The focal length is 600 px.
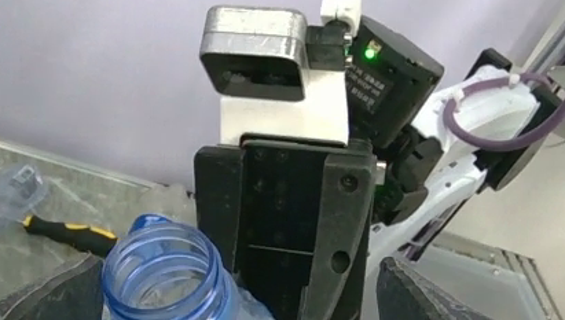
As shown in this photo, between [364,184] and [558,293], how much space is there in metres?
1.264

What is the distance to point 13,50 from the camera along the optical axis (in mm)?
705

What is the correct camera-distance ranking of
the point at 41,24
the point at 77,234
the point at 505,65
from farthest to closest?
the point at 41,24 → the point at 77,234 → the point at 505,65

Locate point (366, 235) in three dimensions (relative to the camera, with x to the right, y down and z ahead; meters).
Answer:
(0.036, 0.033, 0.254)

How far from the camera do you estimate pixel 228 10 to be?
0.248 meters

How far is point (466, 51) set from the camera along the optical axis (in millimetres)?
767

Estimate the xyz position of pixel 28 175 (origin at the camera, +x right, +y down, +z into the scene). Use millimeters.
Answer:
(-291, 18, 667)

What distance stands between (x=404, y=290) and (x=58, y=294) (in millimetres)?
69

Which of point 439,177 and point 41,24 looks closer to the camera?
point 439,177

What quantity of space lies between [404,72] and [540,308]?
781 mm

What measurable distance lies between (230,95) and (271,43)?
40 mm

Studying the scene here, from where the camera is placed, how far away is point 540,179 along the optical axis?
1076 mm

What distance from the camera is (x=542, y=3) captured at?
0.745 meters

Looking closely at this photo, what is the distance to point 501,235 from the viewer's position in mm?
1107

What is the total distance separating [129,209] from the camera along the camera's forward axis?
0.731m

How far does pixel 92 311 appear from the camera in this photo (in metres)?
0.135

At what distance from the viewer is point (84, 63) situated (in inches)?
28.43

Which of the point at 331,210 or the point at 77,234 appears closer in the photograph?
the point at 331,210

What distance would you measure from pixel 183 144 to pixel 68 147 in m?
0.155

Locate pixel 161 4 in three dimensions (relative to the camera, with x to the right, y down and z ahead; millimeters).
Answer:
(-139, -177, 686)

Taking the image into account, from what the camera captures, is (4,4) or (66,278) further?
(4,4)

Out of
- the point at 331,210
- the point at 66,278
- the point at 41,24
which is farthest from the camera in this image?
the point at 41,24

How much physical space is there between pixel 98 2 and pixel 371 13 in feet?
1.044
